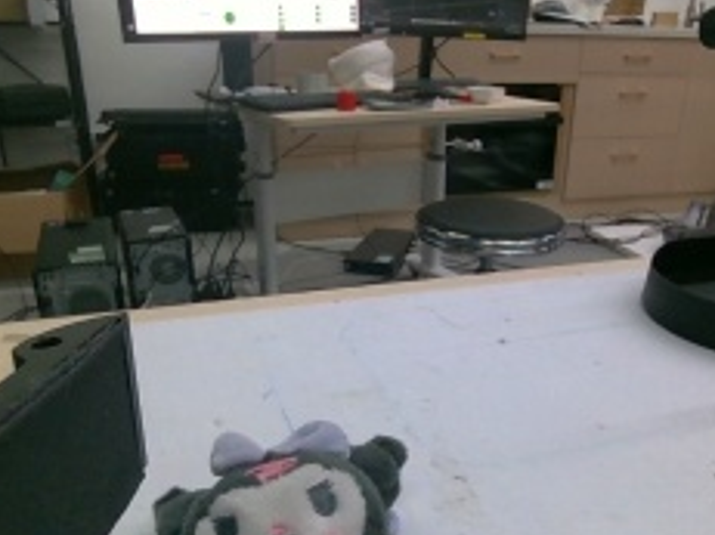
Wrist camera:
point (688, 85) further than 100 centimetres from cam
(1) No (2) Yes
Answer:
2
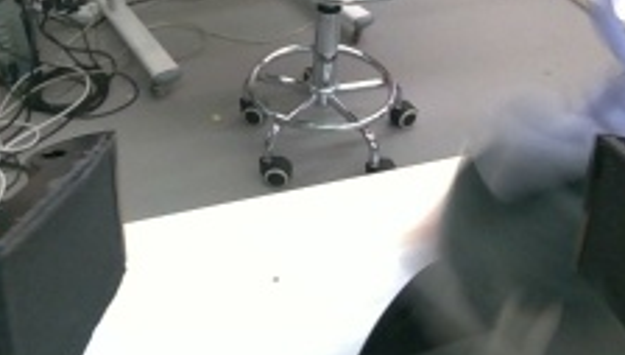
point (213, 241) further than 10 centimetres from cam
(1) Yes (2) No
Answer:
1
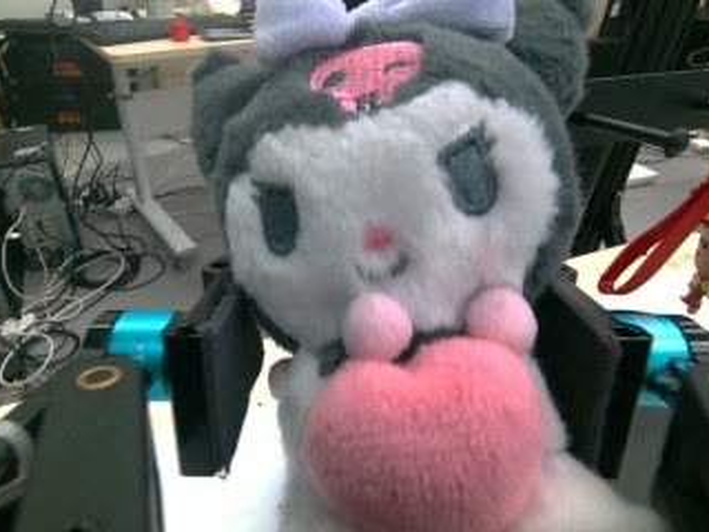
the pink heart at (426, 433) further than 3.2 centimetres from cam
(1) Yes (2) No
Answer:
1
